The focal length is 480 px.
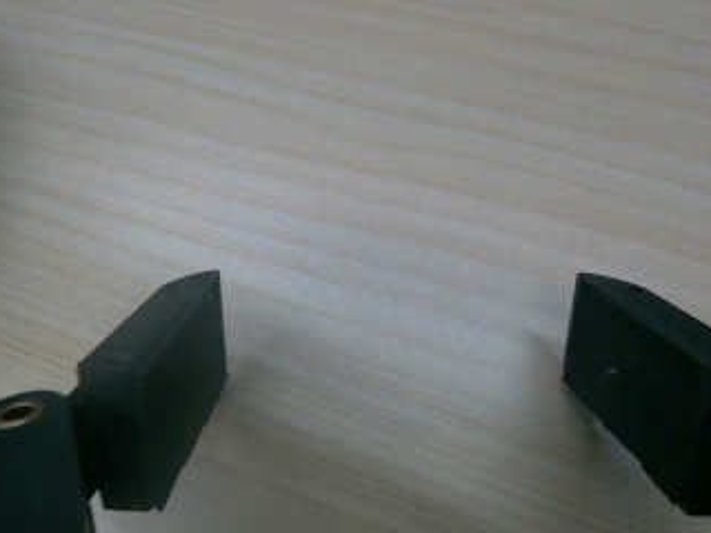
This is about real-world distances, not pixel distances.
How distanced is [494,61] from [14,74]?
0.517 ft

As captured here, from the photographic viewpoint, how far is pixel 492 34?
161 millimetres

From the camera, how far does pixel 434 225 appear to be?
125 millimetres

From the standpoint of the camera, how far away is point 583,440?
0.100 metres

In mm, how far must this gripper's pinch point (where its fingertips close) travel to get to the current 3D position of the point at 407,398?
24

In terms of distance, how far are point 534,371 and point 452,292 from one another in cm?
2.5

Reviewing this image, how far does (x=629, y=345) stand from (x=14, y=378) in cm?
12.5

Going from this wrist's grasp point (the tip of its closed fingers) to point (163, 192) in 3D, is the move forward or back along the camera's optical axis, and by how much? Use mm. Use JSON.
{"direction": "forward", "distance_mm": 20}

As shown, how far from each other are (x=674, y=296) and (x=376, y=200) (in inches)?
2.97

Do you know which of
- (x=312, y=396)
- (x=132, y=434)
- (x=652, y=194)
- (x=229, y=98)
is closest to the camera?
(x=132, y=434)

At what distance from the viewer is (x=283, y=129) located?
0.467 ft

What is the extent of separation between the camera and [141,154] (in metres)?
0.139

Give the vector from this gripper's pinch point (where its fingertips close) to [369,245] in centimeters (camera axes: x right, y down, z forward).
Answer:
(-0.4, -1.2, 1.0)

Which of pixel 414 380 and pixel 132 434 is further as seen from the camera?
pixel 414 380

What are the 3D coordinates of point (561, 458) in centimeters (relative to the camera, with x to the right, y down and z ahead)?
(4.2, 3.9, 9.8)

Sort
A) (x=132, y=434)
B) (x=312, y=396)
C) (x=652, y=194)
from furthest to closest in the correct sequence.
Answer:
(x=652, y=194)
(x=312, y=396)
(x=132, y=434)

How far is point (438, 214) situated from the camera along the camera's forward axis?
127 millimetres

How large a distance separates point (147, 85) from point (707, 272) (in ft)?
0.548

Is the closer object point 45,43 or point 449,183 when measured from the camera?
point 449,183

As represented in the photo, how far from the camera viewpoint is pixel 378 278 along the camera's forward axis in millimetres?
118

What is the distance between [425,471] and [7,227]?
0.404 feet

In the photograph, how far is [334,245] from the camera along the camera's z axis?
12.3 centimetres

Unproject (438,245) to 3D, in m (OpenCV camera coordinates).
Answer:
(0.021, -0.005, 0.122)

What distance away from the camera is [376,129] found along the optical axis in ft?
0.464

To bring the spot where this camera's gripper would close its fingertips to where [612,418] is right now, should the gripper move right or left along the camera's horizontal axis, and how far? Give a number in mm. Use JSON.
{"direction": "right", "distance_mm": 33}

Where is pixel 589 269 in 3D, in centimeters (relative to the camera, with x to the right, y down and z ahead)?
(5.7, 0.1, 11.8)

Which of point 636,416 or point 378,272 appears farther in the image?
point 378,272
